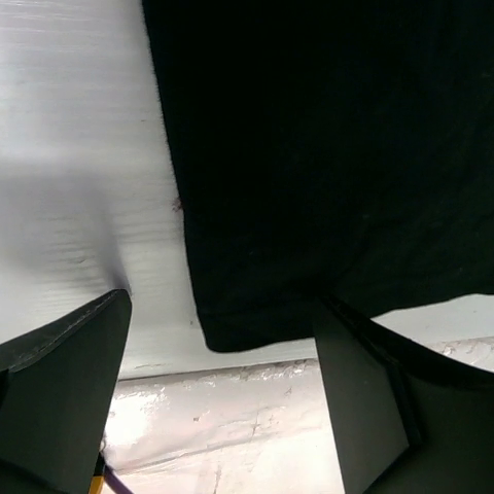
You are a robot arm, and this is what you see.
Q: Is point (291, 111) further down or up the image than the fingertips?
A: up
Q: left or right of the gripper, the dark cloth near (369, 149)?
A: right
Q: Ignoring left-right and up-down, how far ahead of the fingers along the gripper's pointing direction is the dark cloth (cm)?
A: 1.8 centimetres
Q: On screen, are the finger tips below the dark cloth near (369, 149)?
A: yes
